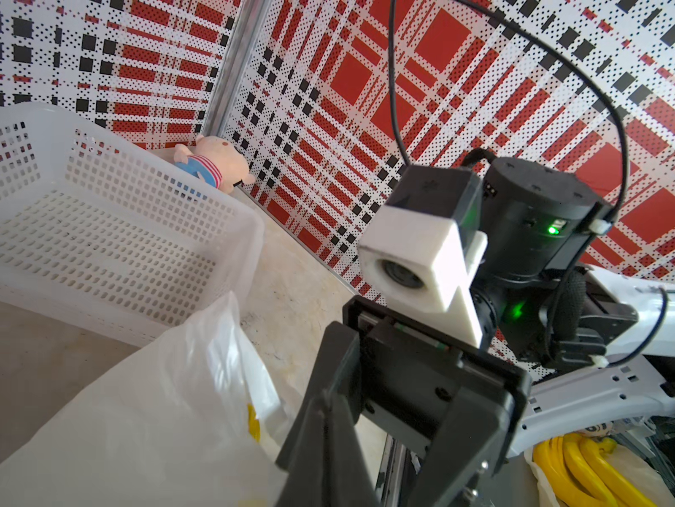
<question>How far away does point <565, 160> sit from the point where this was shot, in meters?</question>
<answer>The camera is 0.532 meters from point <565, 160>.</answer>
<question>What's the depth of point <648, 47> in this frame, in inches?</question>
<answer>Depth: 17.7 inches.</answer>
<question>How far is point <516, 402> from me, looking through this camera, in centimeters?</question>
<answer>The camera is 12.7 centimeters from point <516, 402>.</answer>
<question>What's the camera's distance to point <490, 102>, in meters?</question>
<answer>Somewhere near 0.538 meters.</answer>
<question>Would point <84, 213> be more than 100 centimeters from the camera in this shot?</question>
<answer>No.</answer>
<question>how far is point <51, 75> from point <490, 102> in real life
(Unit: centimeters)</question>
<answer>Approximately 73.1 centimeters.</answer>
